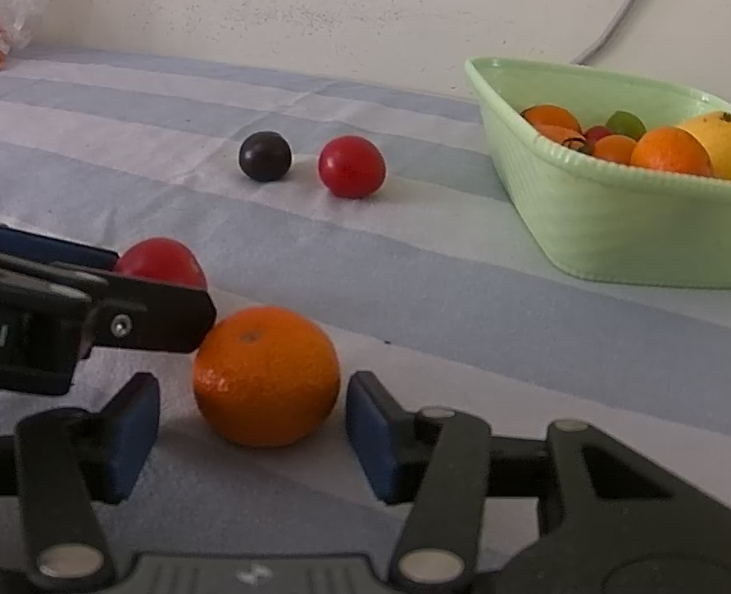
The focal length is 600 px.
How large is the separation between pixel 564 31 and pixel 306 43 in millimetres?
210

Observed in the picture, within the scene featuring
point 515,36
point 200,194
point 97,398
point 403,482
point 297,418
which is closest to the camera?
point 403,482

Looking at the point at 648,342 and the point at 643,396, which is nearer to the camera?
the point at 643,396

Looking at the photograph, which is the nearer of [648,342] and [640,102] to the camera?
[648,342]

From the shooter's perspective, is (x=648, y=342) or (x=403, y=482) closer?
(x=403, y=482)

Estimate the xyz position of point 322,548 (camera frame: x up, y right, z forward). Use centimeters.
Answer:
(-5.9, -0.8, 13.4)

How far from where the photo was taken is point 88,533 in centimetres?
6.0

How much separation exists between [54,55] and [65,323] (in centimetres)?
52.0

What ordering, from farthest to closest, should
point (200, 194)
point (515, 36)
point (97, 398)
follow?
point (515, 36) > point (200, 194) > point (97, 398)

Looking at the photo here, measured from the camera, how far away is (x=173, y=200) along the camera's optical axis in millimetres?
260

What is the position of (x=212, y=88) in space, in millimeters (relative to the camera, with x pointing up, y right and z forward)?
(149, -106, 409)

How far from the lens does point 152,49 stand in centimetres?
51.6

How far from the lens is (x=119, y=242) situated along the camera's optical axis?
229mm

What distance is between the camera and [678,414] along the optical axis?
17.5cm

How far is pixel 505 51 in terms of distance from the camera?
0.430 m

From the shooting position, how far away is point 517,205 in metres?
0.273

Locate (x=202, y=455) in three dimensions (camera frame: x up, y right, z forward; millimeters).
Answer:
(-42, -41, 152)

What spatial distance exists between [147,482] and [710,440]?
16.4cm

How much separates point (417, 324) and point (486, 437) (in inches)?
4.36

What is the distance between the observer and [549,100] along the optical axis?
0.332 metres

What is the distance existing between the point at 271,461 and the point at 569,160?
0.134 m

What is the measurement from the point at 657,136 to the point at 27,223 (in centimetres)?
26.2

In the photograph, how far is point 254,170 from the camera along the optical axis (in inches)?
10.81
